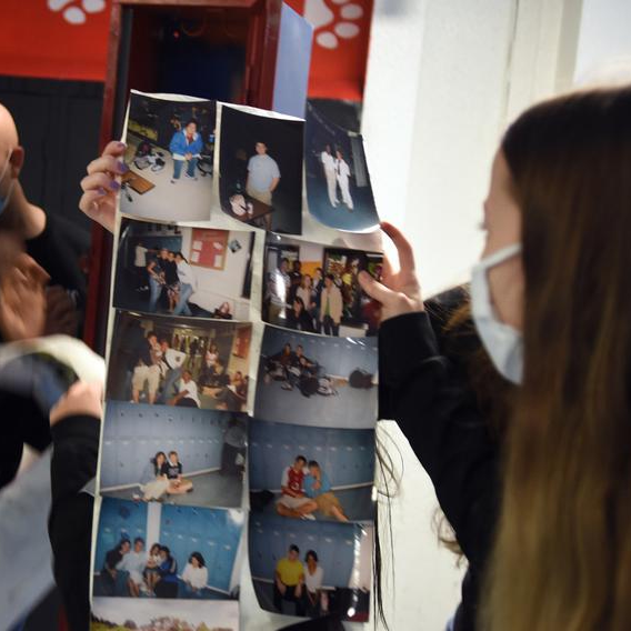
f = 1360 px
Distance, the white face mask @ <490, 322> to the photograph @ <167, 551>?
0.42 m
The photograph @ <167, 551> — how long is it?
0.15 m
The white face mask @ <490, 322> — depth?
1.27 m
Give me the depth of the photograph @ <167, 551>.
1.43 m
